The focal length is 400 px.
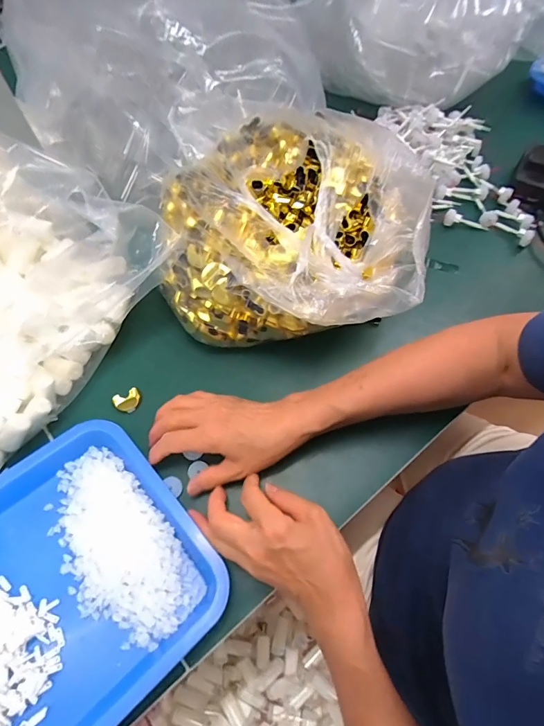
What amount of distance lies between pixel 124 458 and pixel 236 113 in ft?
1.517

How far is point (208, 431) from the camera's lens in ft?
1.205

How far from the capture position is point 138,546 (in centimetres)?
36.3

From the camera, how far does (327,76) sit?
0.663 meters

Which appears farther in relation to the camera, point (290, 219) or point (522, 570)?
point (290, 219)

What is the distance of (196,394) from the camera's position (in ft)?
1.358

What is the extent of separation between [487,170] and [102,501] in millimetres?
643

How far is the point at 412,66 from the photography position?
22.34 inches

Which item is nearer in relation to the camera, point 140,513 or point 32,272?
point 140,513

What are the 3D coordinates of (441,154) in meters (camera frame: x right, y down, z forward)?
(0.238, -0.293, 0.567)

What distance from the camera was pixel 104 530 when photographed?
0.365 metres

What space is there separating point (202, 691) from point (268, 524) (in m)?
0.441

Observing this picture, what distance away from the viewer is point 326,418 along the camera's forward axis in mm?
373

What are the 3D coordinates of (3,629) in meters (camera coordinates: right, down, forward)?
(-0.216, 0.215, 0.325)

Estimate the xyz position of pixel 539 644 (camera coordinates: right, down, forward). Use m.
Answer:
(0.136, 0.143, 0.206)

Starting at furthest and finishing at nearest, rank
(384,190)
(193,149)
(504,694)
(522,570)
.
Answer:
1. (193,149)
2. (384,190)
3. (522,570)
4. (504,694)

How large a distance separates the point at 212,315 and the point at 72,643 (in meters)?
0.311

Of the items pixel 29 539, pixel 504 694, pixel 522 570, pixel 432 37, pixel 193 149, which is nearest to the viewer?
pixel 504 694

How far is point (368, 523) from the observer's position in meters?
0.536

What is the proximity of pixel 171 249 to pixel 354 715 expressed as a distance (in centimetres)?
42.2

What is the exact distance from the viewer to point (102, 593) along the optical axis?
0.347 metres

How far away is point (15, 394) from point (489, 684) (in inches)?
17.42

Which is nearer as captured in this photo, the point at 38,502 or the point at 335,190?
the point at 38,502
